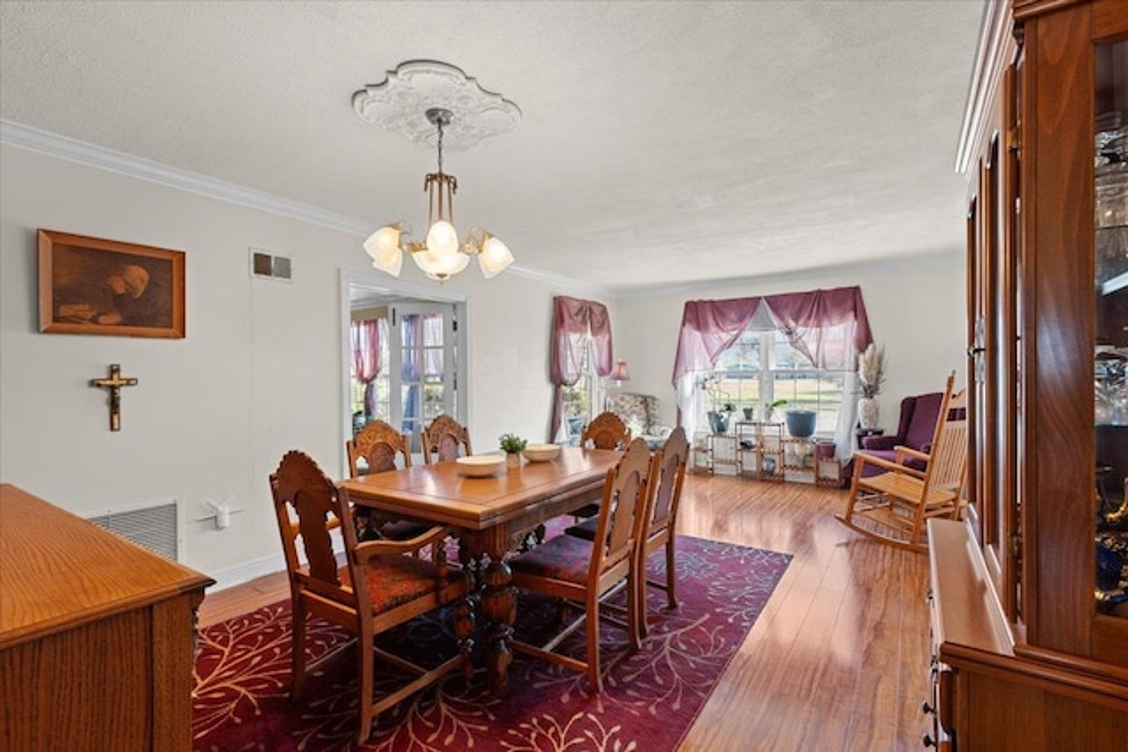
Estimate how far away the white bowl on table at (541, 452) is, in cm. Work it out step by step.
Edges: (522, 453), (560, 453)
Physical size ≈ 21.2 cm
Size in the image = 560 - 522 = 38 px
Focal length ≈ 540 px
Depth = focal length × physical size / size in the image = 540 × 21.2 / 38 = 301.3 cm
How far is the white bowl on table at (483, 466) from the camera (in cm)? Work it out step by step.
Edges: (457, 468), (505, 465)
Physical size ≈ 23.3 cm
Size in the image = √((505 - 457)² + (468 - 465)²) = 48 px
Depth = focal length × physical size / size in the image = 540 × 23.3 / 48 = 262.1 cm
